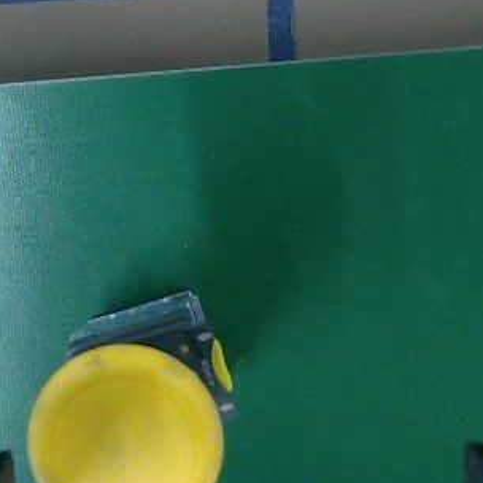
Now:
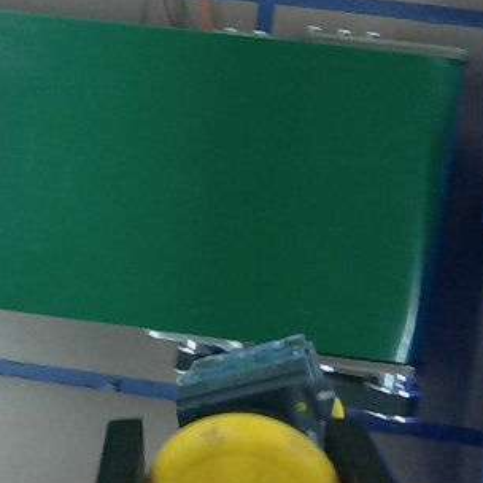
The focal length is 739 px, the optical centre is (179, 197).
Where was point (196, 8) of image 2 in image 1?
out of view
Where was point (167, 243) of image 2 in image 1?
out of view
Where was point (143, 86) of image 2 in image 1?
out of view
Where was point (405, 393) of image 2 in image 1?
out of view
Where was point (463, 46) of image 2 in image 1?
out of view
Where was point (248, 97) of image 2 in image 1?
out of view
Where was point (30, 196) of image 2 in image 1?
out of view
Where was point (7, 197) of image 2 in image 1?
out of view
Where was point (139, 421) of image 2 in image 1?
on the gripper
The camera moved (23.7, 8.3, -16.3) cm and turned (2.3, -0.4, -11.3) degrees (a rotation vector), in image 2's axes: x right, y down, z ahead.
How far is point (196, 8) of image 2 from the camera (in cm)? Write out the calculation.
In image 1: out of view, so can't triangulate
Estimated depth ≈ 43.1 cm
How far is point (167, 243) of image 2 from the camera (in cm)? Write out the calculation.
In image 1: out of view, so can't triangulate
Estimated depth ≈ 36.5 cm
